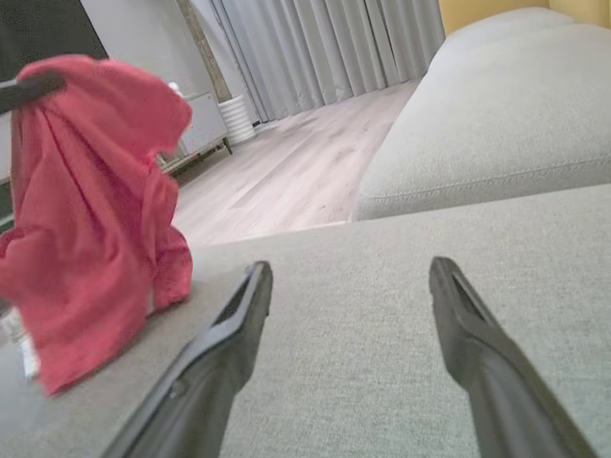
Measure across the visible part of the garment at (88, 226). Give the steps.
Physical size ≈ 25.4 cm
Edge pixels: (88, 57), (88, 375)
Apparent size = 375 − 57 = 318 px
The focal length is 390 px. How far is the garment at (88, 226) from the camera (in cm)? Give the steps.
Distance = focal length × physical size ÷ apparent size = 390 × 25.4 ÷ 318 = 31.2 cm
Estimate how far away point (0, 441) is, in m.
0.269
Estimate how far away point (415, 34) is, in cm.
324.3
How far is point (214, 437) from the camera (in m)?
0.069
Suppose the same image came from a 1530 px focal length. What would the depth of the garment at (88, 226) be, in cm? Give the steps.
Distance = focal length × physical size ÷ apparent size = 1530 × 25.4 ÷ 318 = 122.2 cm
